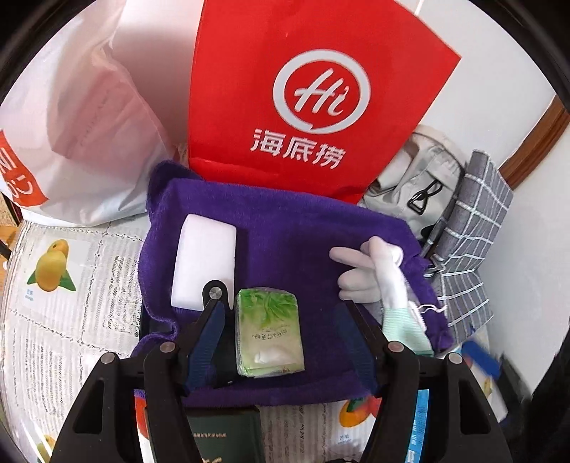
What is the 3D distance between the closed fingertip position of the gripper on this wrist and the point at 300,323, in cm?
9.2

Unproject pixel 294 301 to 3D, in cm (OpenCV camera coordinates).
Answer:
(1.2, 5.0, 20.1)

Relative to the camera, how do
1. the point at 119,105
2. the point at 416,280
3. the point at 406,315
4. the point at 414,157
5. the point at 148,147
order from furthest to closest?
the point at 416,280
the point at 414,157
the point at 406,315
the point at 148,147
the point at 119,105

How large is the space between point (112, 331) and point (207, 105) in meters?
0.23

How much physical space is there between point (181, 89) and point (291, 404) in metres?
0.33

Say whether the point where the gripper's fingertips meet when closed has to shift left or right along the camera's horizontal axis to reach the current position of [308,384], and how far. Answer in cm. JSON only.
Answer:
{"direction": "right", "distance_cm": 2.3}

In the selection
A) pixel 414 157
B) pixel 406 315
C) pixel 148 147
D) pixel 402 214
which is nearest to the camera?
pixel 148 147

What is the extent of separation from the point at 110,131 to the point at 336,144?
0.21 metres

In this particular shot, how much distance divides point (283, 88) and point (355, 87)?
63 millimetres

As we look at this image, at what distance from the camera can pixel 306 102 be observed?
6.29 inches

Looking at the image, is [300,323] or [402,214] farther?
[402,214]

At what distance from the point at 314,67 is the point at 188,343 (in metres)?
0.20

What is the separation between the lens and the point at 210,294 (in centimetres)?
16.0

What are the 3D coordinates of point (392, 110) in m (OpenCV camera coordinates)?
(0.108, -0.134, 0.162)

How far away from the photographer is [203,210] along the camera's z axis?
0.22 meters

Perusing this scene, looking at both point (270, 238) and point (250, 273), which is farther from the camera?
point (270, 238)

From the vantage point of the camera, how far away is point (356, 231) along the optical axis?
0.29 m

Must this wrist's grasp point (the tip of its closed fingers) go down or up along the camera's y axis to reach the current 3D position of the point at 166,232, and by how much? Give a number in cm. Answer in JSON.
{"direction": "up", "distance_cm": 4.8}

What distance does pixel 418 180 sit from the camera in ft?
0.87

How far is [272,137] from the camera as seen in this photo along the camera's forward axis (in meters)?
0.19

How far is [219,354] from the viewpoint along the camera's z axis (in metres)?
0.16

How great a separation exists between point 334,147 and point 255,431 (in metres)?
0.26

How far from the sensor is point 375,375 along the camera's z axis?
0.212 feet

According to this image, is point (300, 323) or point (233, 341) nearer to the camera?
point (233, 341)

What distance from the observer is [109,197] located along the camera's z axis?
161mm

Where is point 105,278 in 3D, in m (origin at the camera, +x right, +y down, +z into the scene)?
(-0.179, 0.031, 0.168)

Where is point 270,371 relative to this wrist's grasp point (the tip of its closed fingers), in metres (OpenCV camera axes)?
(-0.009, 0.064, 0.024)
